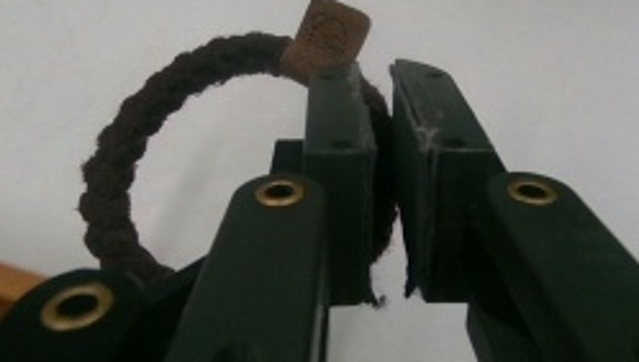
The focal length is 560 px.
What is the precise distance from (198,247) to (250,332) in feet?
0.42

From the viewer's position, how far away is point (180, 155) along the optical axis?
199 mm

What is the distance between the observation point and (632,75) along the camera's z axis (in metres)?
0.19

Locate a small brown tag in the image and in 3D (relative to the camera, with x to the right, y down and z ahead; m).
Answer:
(324, 37), at (0.001, -0.028, 0.108)

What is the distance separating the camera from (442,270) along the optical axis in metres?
0.09

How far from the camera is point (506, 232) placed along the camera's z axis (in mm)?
71

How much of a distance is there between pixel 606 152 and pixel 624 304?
13.9 cm

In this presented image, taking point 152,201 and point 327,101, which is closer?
point 327,101

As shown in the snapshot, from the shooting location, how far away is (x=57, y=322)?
62 millimetres

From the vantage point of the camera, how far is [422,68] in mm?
113

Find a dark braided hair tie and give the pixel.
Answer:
[139, 139]

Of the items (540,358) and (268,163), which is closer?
(540,358)

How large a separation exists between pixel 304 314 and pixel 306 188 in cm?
2.4

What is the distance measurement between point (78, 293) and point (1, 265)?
3.01 inches

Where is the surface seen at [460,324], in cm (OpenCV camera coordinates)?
(4.0, 4.1, 15.9)

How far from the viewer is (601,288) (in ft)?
0.20

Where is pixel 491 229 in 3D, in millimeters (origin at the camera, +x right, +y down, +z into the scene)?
(24, 7, 76)

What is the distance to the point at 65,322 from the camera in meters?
0.06

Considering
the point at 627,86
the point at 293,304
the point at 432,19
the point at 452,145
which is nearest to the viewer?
the point at 293,304
